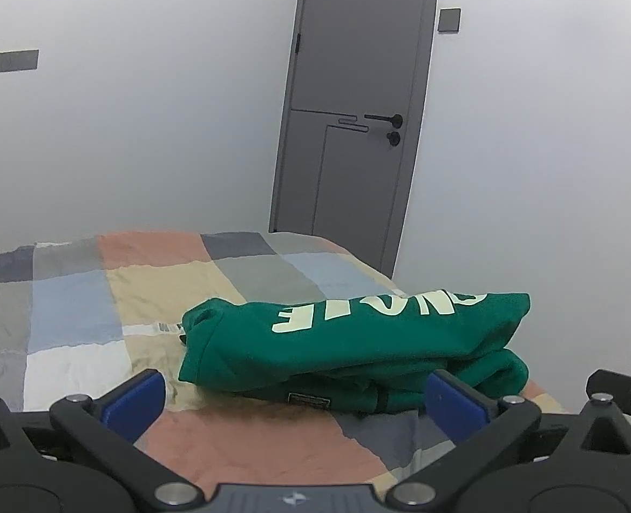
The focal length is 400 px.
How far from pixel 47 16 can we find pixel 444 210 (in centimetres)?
182.5

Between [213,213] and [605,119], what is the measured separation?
186.4cm

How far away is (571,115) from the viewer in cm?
92.3

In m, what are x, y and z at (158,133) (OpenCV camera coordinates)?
(-0.751, -0.609, 1.790)

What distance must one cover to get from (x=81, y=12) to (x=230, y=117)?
960 mm

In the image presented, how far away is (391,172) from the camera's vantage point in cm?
151.9

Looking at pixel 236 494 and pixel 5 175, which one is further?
pixel 5 175

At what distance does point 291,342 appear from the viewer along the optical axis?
0.500m

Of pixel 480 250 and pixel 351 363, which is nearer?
pixel 351 363

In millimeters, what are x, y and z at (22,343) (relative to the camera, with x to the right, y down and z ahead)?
(-497, 140, 543)

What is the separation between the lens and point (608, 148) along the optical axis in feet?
2.766

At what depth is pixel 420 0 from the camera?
50.35 inches

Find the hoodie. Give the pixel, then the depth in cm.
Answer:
[351, 351], 49.5 cm

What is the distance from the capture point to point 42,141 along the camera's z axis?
4.772ft

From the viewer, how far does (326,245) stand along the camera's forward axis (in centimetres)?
117.3

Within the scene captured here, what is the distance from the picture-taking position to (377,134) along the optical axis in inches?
61.31

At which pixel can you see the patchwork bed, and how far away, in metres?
(70, 314), 0.658 metres

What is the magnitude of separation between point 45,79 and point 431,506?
194.2 cm
